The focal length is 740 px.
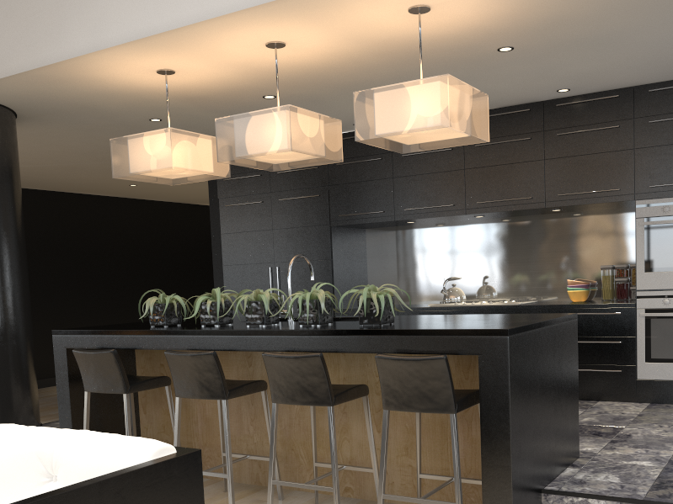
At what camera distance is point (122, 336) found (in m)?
4.55

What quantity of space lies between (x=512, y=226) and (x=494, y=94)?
1527mm

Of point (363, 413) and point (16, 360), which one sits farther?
point (16, 360)

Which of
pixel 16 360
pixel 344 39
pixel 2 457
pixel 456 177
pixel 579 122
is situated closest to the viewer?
pixel 2 457

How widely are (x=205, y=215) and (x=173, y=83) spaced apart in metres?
8.03

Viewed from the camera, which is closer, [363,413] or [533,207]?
[363,413]

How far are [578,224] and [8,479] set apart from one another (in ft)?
17.9

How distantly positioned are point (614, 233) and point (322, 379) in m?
4.00

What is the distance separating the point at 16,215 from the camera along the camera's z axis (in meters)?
5.92

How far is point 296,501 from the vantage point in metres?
4.32

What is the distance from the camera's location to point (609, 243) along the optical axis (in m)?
6.67

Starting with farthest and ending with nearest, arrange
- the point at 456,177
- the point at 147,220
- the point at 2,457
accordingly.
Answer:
the point at 147,220 → the point at 456,177 → the point at 2,457

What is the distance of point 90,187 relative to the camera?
10545 millimetres

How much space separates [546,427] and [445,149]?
3585mm

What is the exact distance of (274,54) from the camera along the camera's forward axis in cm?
485

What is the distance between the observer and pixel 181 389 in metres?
4.22

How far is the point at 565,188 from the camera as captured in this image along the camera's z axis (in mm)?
6213

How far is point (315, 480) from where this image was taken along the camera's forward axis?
3.85m

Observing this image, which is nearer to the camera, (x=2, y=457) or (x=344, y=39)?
(x=2, y=457)

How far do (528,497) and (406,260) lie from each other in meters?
4.49

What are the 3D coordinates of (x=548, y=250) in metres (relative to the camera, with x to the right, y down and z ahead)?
(1.99, -0.01, 6.97)

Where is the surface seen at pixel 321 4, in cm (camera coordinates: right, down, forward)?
(-8, -126, 404)

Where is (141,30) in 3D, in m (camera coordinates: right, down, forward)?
(-1.11, -1.25, 4.47)
